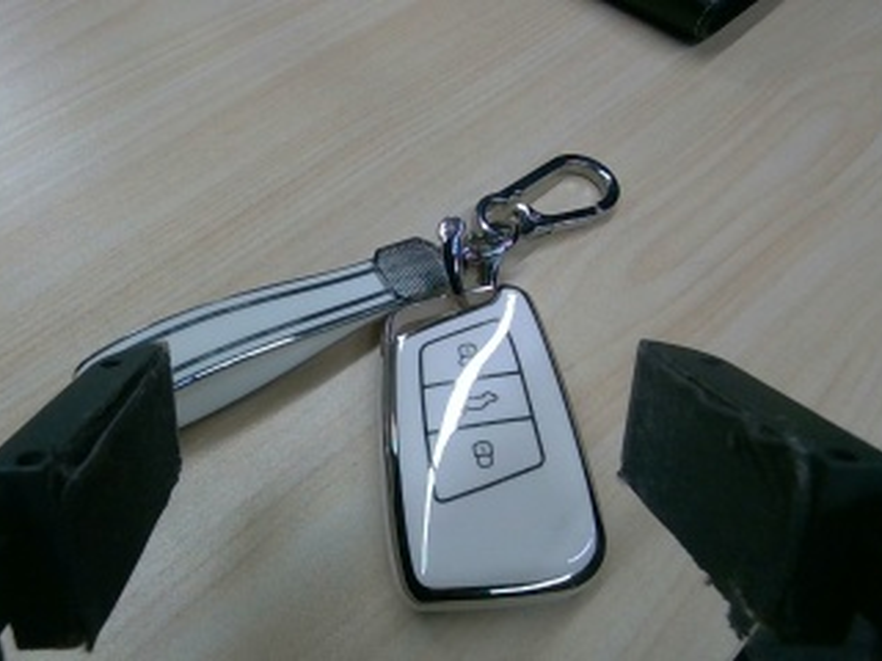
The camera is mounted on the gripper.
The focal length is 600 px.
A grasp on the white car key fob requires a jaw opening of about 4 centimeters.
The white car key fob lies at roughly 11 centimeters from the camera.
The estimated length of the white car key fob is 6 centimeters.
